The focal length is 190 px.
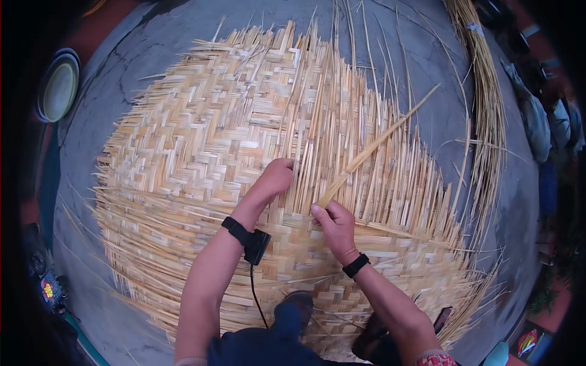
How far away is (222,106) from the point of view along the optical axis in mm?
445

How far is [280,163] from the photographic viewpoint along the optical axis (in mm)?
378

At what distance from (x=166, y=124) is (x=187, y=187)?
21.7 centimetres

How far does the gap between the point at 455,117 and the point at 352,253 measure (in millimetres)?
698

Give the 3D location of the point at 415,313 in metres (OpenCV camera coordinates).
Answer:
(0.208, 0.228, 0.253)

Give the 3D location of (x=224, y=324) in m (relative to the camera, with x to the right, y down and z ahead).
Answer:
(-0.264, 0.427, 0.457)

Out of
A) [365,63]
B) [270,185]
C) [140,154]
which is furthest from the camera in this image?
[365,63]

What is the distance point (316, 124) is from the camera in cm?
44.4

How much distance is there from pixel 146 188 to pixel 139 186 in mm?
37

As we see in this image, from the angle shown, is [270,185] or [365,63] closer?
[270,185]

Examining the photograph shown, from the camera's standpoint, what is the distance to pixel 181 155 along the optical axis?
43.7 centimetres

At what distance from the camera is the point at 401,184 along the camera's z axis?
0.49 meters

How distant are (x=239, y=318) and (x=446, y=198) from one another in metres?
0.77

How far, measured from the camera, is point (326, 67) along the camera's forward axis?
0.45 m

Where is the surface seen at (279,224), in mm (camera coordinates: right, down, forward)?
(-63, 75, 444)

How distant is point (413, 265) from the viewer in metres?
0.50

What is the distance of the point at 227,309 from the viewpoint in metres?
0.45

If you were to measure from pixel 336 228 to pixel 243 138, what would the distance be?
0.32 metres

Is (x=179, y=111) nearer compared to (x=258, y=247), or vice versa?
(x=258, y=247)

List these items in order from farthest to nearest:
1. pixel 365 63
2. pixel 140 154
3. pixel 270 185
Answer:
pixel 365 63
pixel 140 154
pixel 270 185

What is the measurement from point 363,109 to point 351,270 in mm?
415

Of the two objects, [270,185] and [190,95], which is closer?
[270,185]

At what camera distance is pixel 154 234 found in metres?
0.43
